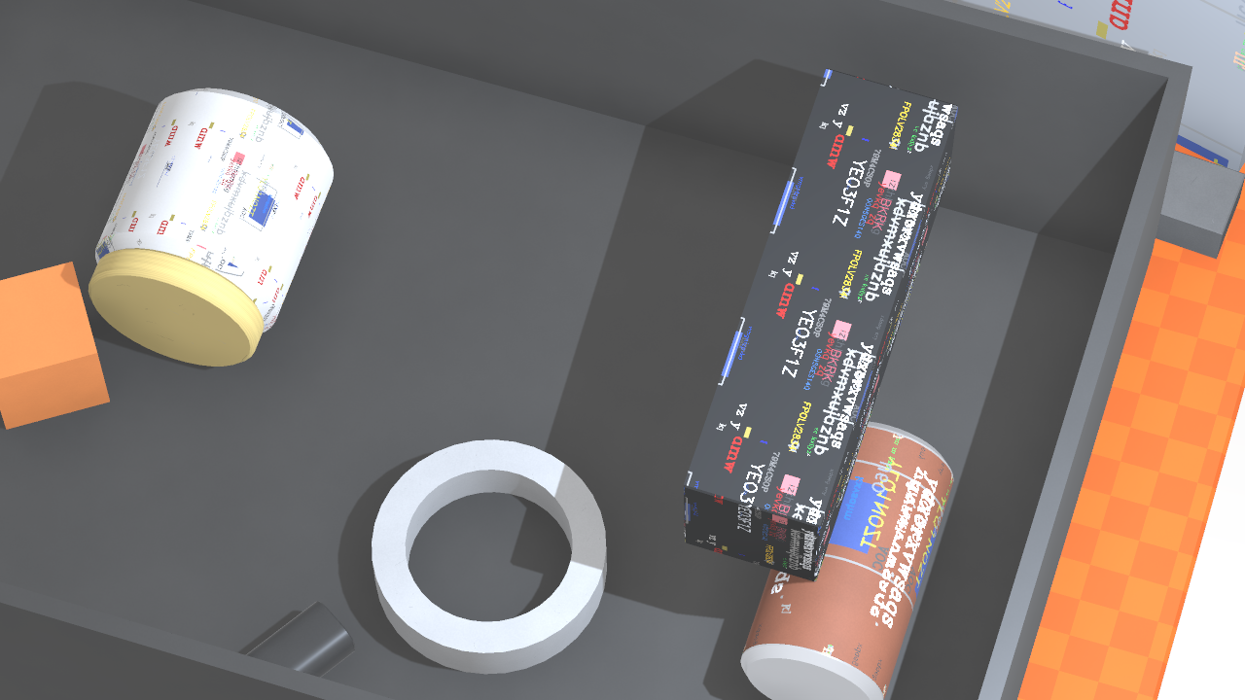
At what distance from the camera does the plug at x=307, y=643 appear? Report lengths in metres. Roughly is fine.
1.9 m.
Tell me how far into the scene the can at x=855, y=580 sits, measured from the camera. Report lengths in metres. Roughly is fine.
1.8 m.
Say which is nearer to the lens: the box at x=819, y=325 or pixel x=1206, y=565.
The box at x=819, y=325.
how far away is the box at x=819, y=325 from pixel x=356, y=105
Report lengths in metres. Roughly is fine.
0.3 m.
